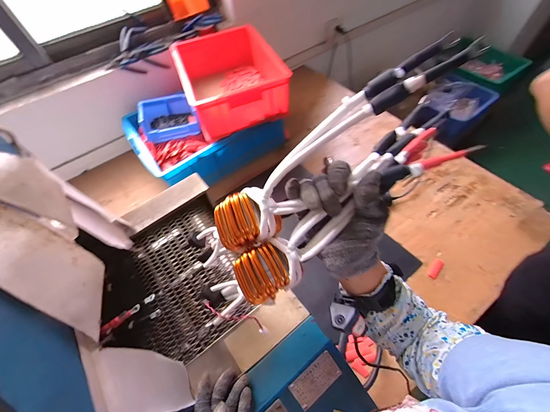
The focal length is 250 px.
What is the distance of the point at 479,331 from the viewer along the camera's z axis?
29.2cm

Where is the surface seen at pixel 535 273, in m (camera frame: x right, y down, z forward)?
(0.565, 0.147, 0.542)

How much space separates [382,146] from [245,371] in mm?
393

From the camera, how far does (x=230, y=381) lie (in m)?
0.388

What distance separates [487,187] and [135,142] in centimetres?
123.2

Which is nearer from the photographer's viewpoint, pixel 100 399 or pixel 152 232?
pixel 100 399

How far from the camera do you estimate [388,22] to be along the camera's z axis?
1425 millimetres

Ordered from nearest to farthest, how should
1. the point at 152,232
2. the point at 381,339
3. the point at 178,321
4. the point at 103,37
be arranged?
the point at 381,339, the point at 178,321, the point at 152,232, the point at 103,37

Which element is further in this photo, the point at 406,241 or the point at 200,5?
the point at 200,5

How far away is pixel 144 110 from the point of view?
0.873m

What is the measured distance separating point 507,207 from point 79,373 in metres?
1.132

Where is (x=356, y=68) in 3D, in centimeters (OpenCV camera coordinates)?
(41.4, -70.5, 127.7)

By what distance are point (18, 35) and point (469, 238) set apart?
1.492 metres

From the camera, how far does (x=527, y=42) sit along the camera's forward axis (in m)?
1.765

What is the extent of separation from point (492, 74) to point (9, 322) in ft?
9.640

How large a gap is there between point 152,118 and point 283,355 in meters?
0.877

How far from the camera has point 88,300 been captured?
0.847ft

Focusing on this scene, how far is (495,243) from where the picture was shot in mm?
747

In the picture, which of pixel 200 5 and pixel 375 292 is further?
pixel 200 5

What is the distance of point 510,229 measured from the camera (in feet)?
2.583

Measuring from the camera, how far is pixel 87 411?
0.669 feet

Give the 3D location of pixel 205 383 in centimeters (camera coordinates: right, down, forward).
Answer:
(-10.5, 26.8, 37.7)

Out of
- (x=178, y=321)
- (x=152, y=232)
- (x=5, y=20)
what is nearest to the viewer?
(x=178, y=321)
